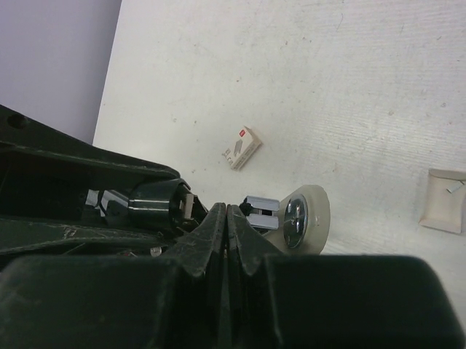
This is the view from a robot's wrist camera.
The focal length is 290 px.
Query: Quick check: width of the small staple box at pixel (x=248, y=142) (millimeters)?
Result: Around 26 millimeters across.
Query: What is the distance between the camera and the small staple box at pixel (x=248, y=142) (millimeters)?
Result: It's roughly 373 millimeters from the lens.
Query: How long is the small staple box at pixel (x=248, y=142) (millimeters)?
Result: Looks like 52 millimeters.
